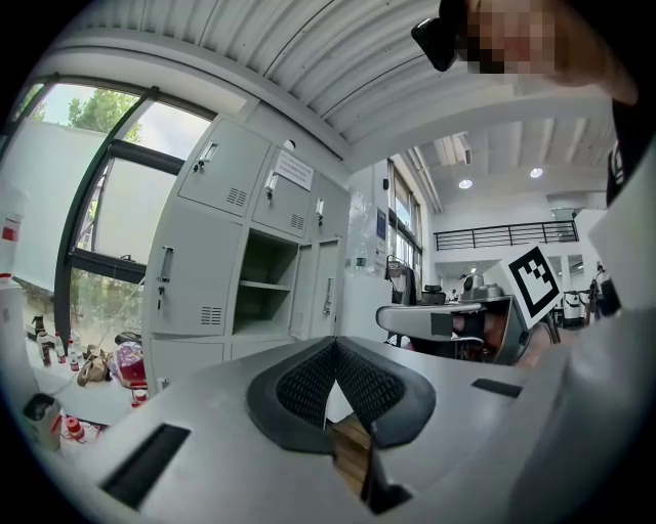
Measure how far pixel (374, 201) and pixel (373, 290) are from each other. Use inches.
around 65.2 inches
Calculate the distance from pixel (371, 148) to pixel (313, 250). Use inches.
around 59.0 inches
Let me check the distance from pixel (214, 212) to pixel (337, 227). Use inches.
around 25.3 inches
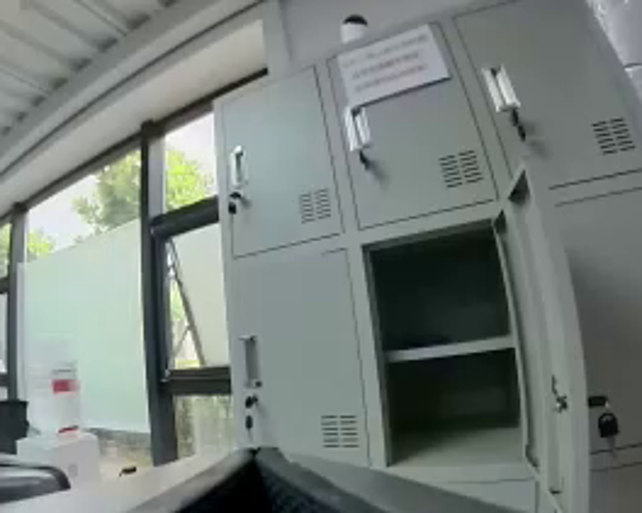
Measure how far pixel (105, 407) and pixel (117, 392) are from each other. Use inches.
around 6.3 inches
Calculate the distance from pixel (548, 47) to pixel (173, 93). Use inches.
around 69.4 inches
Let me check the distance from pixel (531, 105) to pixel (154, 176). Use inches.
around 72.5 inches
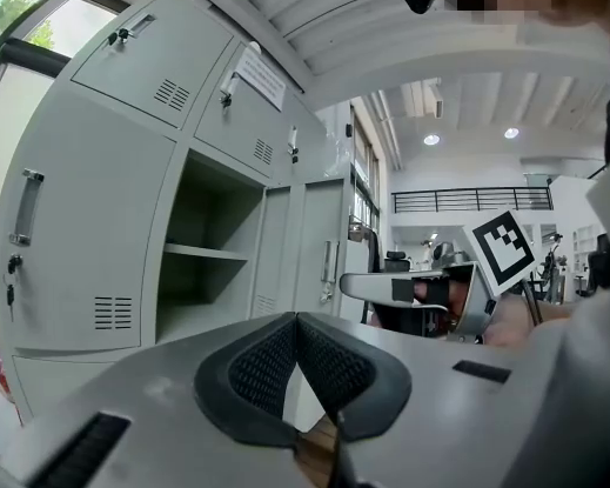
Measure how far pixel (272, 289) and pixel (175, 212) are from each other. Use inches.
around 19.8 inches
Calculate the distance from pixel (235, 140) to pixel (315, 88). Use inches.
around 60.4 inches
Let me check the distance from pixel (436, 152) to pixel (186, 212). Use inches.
around 301.1 inches
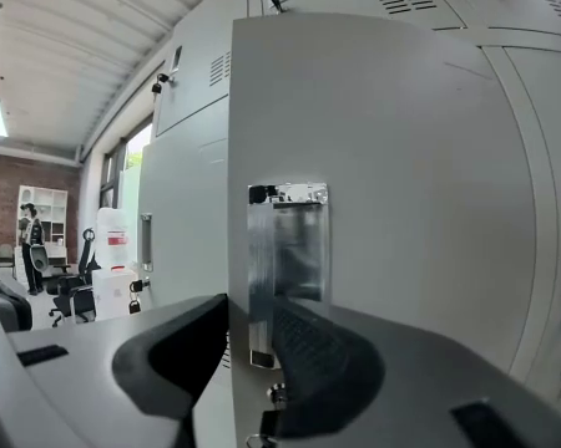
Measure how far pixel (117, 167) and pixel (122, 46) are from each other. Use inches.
around 68.8 inches
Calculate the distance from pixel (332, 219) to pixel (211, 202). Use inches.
around 6.8 inches
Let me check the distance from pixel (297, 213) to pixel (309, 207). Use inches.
around 0.3 inches
